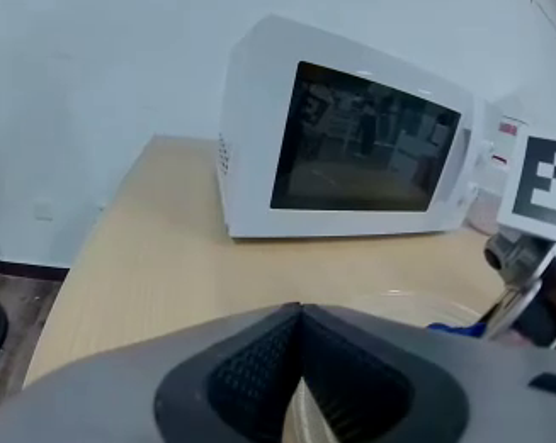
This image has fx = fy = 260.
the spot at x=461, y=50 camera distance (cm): 99.7
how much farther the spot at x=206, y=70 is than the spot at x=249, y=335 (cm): 70.1
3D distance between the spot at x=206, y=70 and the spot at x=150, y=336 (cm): 86.8
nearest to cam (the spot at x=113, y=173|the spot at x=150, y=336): spot at x=150, y=336
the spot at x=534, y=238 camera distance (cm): 10.0
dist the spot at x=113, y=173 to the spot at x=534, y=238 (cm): 110.8
